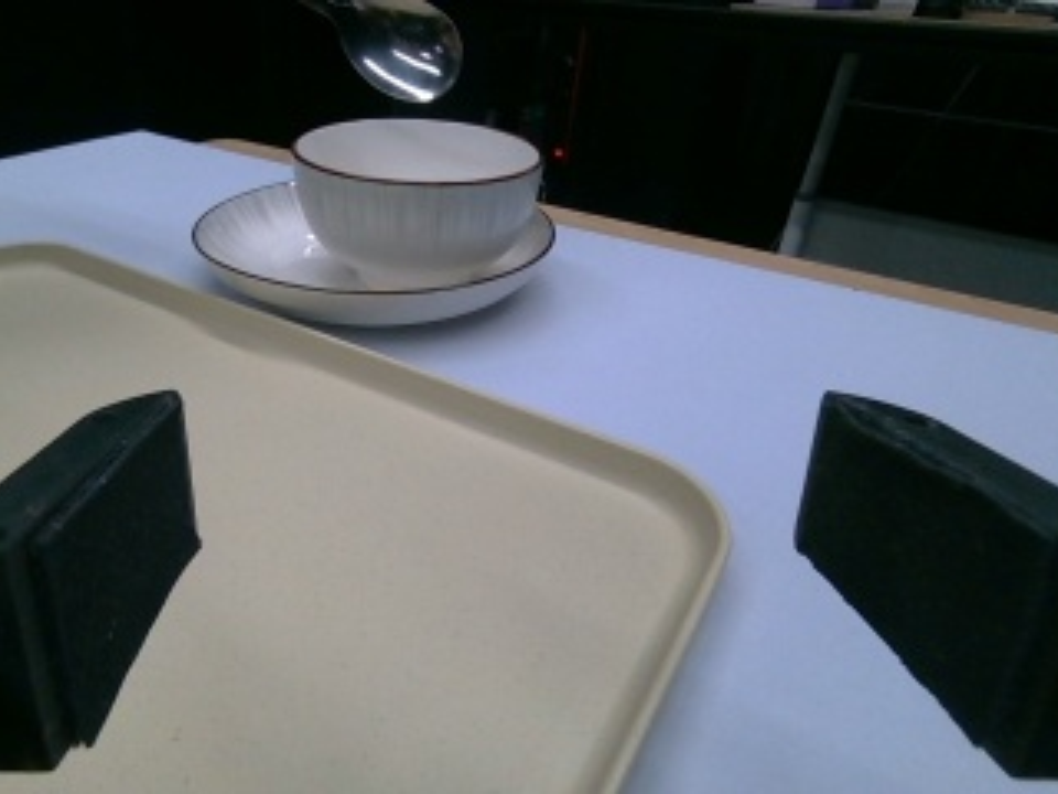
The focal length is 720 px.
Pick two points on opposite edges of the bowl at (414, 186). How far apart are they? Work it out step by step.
True span ~ 10.0 cm
Edge pixels: (302, 205), (533, 205)
Span in the image = 533 - 302 = 231 px
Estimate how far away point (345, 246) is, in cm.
31.3
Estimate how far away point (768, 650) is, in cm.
18.4
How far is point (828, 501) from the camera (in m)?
0.089
